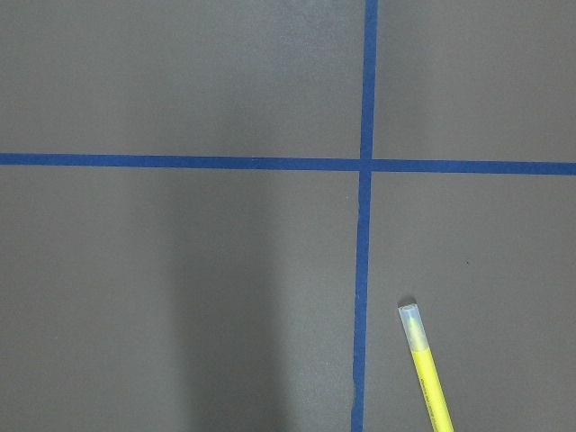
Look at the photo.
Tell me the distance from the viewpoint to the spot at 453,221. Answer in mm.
Its depth is about 342 millimeters.
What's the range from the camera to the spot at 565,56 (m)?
0.331 meters.
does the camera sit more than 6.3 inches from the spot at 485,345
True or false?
True.
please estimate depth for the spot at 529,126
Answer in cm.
I'd say 33.5 centimeters.
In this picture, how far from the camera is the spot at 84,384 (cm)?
I'd say 36.5 centimeters.
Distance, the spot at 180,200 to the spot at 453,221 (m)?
0.228 meters or so.
